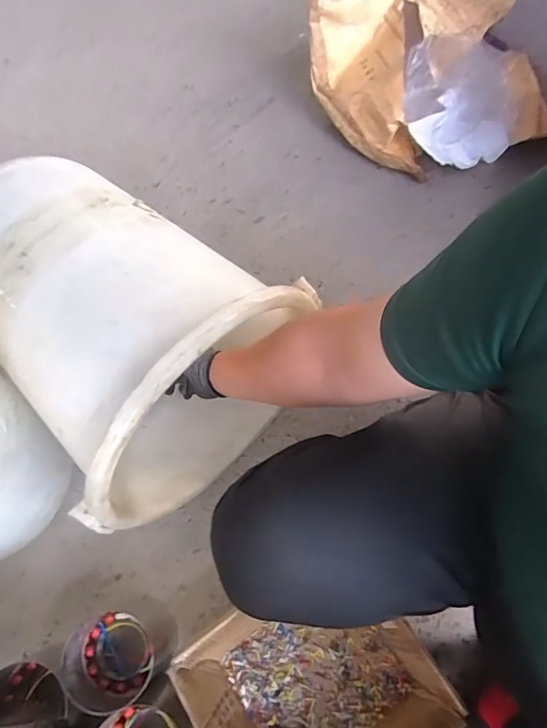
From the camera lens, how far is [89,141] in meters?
1.152

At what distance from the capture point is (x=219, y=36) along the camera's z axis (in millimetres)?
1188

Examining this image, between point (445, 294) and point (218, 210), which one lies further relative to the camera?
point (218, 210)

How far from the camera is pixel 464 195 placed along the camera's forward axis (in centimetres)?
106.2

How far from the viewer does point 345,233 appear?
3.309 ft

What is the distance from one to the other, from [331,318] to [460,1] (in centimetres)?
110.5

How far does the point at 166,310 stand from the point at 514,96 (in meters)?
1.001

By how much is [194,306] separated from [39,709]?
1.833ft

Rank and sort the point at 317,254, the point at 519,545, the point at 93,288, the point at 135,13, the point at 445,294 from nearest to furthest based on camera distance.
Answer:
the point at 445,294
the point at 519,545
the point at 93,288
the point at 317,254
the point at 135,13

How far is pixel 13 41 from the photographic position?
127.5cm

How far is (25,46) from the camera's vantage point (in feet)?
4.131

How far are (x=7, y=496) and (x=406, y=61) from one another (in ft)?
3.660

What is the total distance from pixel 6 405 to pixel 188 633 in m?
0.465

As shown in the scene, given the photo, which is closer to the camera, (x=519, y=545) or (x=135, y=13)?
(x=519, y=545)

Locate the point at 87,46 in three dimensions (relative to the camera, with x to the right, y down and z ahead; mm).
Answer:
(-492, -840, 1270)

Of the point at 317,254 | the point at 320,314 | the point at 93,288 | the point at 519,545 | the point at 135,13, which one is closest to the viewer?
the point at 519,545

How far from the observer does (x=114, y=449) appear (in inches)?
19.07

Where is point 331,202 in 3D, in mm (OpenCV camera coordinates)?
(131, -363, 1046)

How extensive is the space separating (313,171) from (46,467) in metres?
0.836

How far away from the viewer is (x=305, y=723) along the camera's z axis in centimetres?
67.1

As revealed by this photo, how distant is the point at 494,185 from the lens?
105.3cm

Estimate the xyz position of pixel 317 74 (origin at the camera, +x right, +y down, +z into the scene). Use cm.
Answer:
(10.0, -64.2, 105.0)

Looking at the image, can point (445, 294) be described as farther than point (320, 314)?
No
